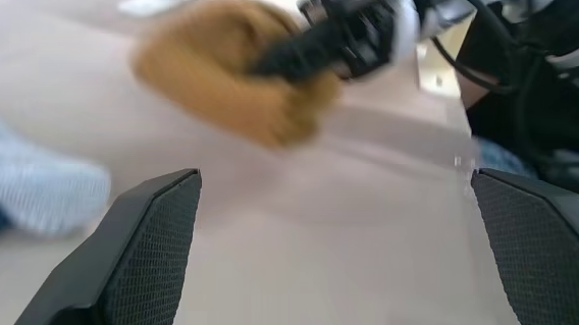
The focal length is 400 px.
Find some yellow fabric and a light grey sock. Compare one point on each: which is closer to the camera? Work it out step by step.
Yellow fabric: pixel (196, 60), depth ≈ 22.1 cm
Light grey sock: pixel (49, 193), depth ≈ 18.2 cm
Compare the depths: 18.2 < 22.1
Closer to the camera: light grey sock
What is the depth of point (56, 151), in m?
0.23
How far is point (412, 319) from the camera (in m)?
0.18
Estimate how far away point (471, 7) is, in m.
0.27
